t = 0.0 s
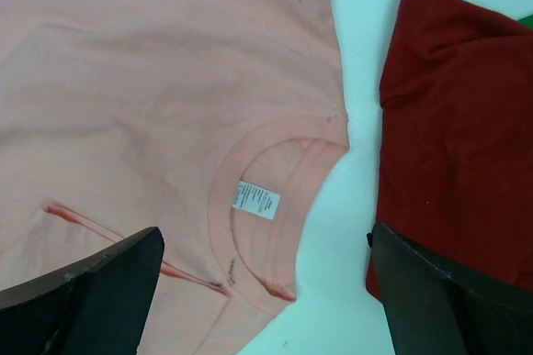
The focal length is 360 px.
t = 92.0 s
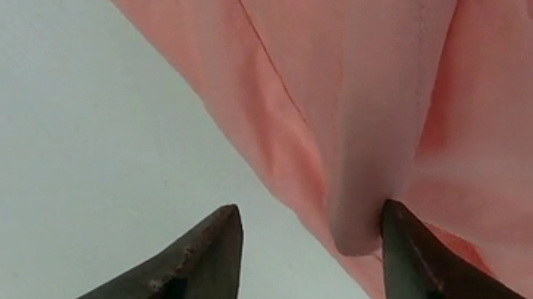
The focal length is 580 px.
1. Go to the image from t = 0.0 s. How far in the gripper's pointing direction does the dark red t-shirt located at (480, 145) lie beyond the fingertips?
129mm
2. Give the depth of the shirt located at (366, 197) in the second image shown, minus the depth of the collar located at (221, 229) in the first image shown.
-157mm
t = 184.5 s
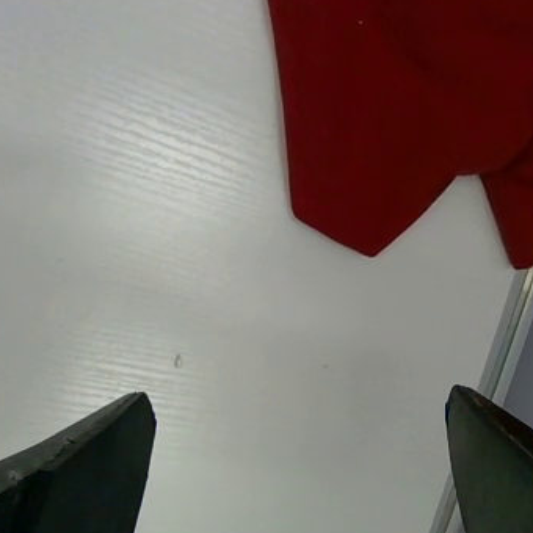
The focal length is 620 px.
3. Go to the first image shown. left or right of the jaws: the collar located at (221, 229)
left
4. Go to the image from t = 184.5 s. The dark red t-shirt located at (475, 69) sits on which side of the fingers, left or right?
right
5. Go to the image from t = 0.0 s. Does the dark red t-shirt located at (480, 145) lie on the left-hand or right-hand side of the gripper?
right
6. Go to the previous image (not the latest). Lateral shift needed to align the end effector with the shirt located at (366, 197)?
right by 15mm
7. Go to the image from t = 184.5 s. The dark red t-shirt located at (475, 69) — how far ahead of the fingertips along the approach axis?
208mm
